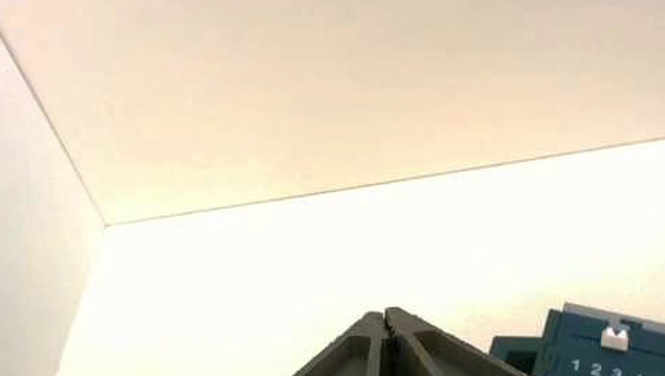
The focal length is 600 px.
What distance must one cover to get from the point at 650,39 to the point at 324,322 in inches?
18.99

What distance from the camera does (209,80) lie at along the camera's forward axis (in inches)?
26.89

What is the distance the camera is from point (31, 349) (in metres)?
0.614

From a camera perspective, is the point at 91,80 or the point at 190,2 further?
the point at 91,80

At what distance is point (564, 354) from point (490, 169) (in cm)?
34.7

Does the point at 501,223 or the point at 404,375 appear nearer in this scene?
the point at 404,375

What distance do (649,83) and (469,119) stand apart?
215mm

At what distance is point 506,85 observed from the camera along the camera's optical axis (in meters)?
0.704

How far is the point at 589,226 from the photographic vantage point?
26.30 inches

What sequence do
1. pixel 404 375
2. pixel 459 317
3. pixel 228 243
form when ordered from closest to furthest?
pixel 404 375, pixel 459 317, pixel 228 243

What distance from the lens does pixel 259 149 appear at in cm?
74.7

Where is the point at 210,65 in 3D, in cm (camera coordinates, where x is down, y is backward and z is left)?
(-13.4, -67.2, 13.3)

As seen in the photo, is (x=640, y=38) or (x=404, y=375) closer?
(x=404, y=375)

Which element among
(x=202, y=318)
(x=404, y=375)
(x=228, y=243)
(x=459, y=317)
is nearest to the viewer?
(x=404, y=375)

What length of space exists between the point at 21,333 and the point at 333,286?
32.7cm

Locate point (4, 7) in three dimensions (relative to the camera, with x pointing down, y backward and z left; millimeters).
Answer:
(-181, -621, 330)

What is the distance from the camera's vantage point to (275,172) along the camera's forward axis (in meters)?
0.772

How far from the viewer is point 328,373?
0.321 feet

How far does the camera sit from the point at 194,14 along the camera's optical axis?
0.633 m

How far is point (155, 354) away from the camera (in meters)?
0.641

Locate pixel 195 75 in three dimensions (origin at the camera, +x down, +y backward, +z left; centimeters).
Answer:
(-12.4, -67.9, 15.2)

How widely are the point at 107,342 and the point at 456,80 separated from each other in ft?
1.626

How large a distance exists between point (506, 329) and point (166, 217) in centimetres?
46.6
